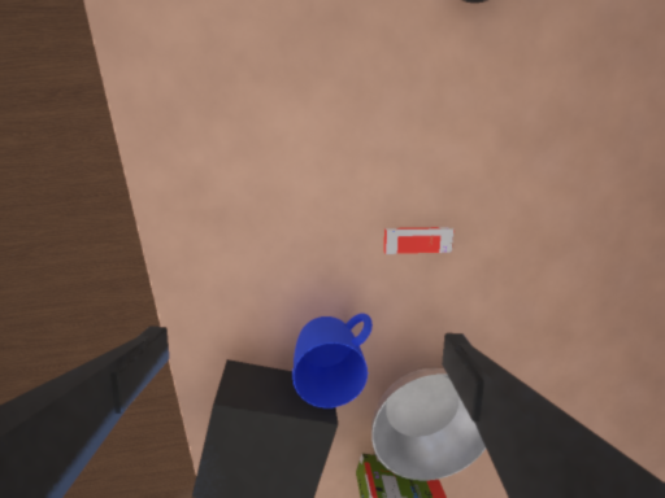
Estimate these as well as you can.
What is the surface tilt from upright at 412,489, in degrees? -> 0°
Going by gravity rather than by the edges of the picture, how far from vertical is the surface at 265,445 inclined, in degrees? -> 90°
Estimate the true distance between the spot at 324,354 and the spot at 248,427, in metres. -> 0.12 metres
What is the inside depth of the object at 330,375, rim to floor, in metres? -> 0.07 metres
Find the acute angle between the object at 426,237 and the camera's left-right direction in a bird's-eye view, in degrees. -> 0°
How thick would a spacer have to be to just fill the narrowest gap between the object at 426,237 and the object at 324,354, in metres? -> 0.07 metres
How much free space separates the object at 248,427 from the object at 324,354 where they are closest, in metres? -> 0.01 metres
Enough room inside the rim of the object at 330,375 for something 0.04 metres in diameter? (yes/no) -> yes
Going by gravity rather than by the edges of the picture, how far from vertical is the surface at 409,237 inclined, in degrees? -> 90°
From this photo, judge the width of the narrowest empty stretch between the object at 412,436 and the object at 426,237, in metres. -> 0.14 metres
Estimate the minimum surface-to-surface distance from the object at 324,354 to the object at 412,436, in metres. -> 0.05 metres
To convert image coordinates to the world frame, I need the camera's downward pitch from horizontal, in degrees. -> 73°
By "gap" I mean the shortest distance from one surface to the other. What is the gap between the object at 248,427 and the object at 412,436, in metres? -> 0.05 metres
